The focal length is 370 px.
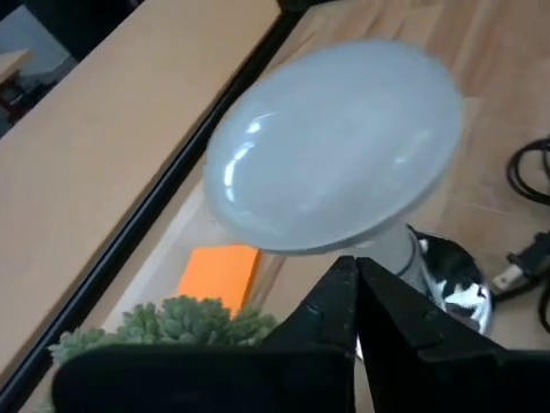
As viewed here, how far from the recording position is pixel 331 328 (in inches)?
2.47

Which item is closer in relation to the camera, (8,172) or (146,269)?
(146,269)

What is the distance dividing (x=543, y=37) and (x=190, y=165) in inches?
15.20

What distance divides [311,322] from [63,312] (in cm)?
39.5

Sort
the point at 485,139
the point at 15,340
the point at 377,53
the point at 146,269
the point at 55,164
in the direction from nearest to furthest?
the point at 377,53 → the point at 485,139 → the point at 146,269 → the point at 15,340 → the point at 55,164

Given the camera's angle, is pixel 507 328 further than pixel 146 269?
No

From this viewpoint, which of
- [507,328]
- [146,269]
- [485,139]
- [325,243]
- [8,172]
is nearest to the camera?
[325,243]

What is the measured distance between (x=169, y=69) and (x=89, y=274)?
446 mm

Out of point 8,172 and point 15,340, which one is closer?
point 15,340

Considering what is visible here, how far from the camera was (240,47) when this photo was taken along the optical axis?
61.3cm

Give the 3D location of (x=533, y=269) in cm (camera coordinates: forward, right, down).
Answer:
(19.8, 14.8, 3.6)

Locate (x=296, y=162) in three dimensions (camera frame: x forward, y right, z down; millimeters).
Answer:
(135, 8, -16)

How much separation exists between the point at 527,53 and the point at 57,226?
1.964 feet

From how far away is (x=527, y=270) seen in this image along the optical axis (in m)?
0.198

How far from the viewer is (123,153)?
0.585m

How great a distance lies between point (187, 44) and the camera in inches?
29.32

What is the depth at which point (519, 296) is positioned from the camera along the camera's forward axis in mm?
205

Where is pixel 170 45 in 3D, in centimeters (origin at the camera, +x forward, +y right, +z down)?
(78.9, -21.3, -33.1)

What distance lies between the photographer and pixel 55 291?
1.470ft

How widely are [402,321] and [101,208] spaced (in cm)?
51.7

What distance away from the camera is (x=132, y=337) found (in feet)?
0.557

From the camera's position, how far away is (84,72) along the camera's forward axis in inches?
38.38

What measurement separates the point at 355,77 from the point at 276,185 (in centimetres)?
5.0
